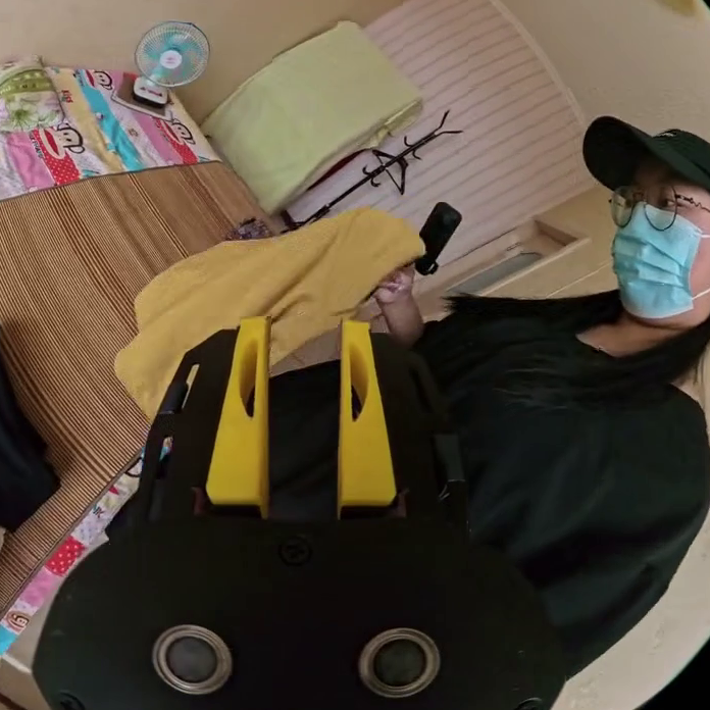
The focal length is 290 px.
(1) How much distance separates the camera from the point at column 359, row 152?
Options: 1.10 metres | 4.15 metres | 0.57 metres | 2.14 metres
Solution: 2.14 metres
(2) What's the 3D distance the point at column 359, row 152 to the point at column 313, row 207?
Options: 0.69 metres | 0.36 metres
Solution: 0.69 metres
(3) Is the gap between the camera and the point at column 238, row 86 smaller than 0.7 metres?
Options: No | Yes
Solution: No
